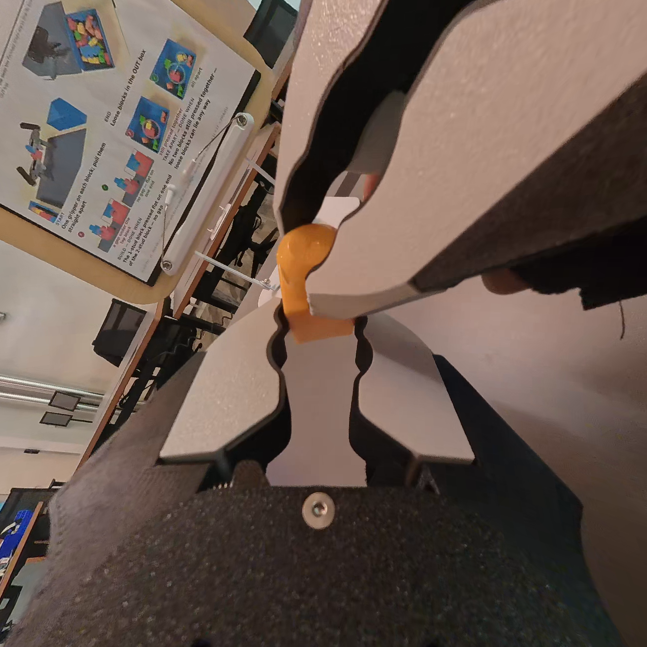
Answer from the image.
i need the depth for the surface at 180,47
291 millimetres

How much more distant than the surface at 313,555 is the surface at 45,73?
240 millimetres

how far away is the surface at 463,512 from the camera in this shot
49 millimetres

How far does the surface at 180,47 sit from the surface at 330,91?
365 millimetres

Would you say the surface at 67,2 or the surface at 330,91 is farther from the camera?
the surface at 67,2

How far would I have to move to get from the surface at 313,555 to the surface at 45,73 in a straight line?
480 millimetres

Is the surface at 206,0 less than 1500 millimetres from the camera? True or false?
false

What is the distance between the surface at 463,512 and the surface at 206,0, measured point to point?
5972 millimetres

